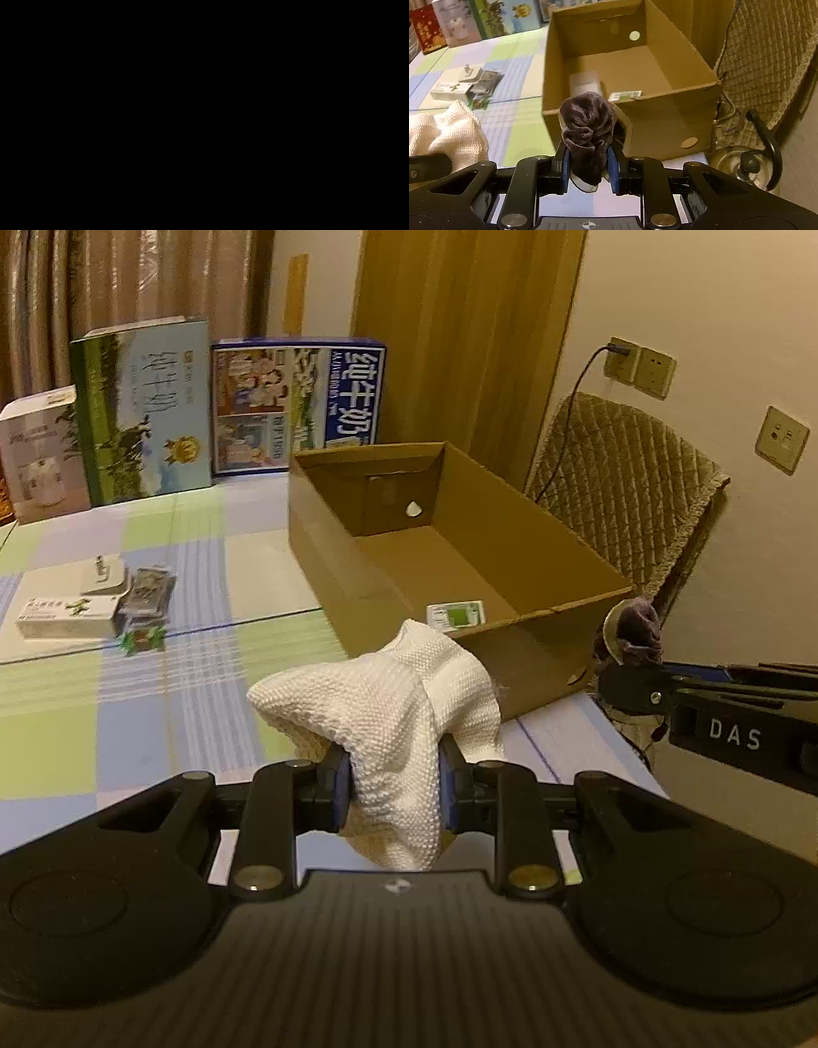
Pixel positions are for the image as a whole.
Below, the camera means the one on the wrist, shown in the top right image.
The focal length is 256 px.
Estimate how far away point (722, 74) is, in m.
0.896
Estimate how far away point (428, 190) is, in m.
0.063
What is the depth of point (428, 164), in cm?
14.2
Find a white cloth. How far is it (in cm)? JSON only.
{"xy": [443, 133], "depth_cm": 16.9}
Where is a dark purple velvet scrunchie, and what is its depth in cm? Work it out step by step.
Position in the image: (587, 129)
Endpoints: (567, 147), (614, 136)
Span in the image = sqrt((614 - 567)**2 + (147 - 136)**2) = 48 px
Physical span ~ 2.5 cm
Distance from the camera = focal length * physical span / span in the image = 256 * 2.5 / 48 = 13.3 cm
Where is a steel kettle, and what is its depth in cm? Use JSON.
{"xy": [741, 163], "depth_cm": 42.5}
